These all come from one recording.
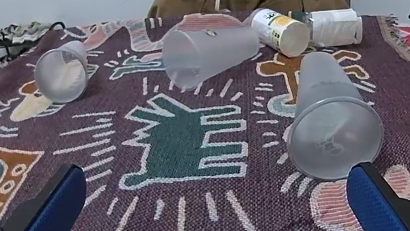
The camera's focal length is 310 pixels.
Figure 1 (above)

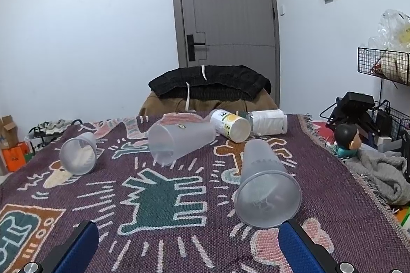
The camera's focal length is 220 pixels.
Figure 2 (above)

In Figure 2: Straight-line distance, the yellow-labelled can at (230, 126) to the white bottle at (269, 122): 10.8 cm.
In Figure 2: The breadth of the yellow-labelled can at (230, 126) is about 5.8 cm.
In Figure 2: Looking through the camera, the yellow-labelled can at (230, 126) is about 48.8 cm away.
